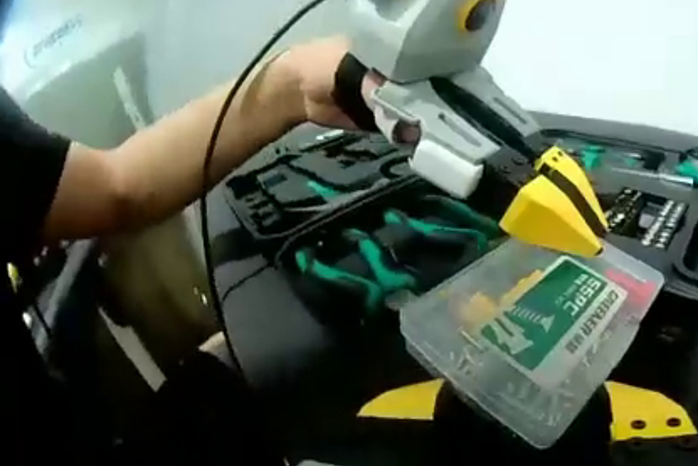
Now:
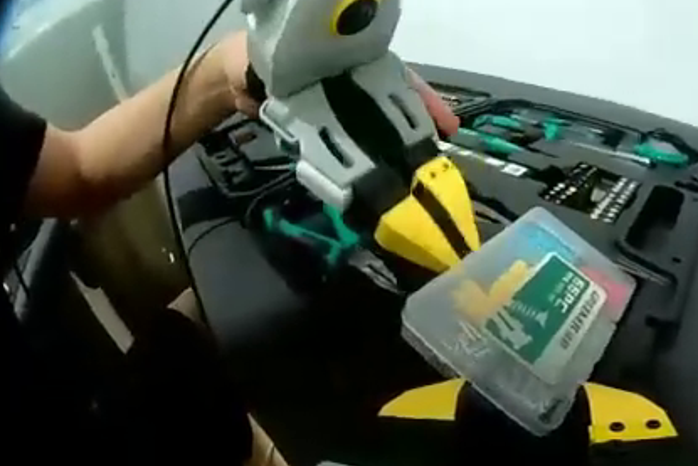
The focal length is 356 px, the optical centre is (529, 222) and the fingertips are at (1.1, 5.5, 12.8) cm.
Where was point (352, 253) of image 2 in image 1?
[392, 294]
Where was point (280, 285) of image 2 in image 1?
[314, 327]
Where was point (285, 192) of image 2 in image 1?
[318, 234]
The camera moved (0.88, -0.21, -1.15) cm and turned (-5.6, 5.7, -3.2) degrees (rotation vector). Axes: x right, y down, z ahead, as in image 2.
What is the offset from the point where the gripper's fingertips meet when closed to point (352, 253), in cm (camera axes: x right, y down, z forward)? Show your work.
Match in image 1: (392, 294)
Lens distortion: too large to triangulate
Depth by eye ≈ 18.9 cm
Right of the camera ≈ -10.4 cm
Down from the camera ≈ 1.8 cm
From the fingertips = (right, down, depth) − fingertips = (-10.4, 1.8, 18.9) − (1.1, 5.5, 12.8) = (-11.5, -3.7, 6.1) cm
Between the fingers? no
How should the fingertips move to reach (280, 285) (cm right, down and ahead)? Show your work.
Match in image 1: (314, 327)
Lens distortion: too large to triangulate
Depth by eye ≈ 16.5 cm
Right of the camera ≈ -14.3 cm
Down from the camera ≈ 3.6 cm
From the fingertips = (right, down, depth) − fingertips = (-14.3, 3.6, 16.5) − (1.1, 5.5, 12.8) = (-15.4, -1.9, 3.7) cm
Between the fingers? no
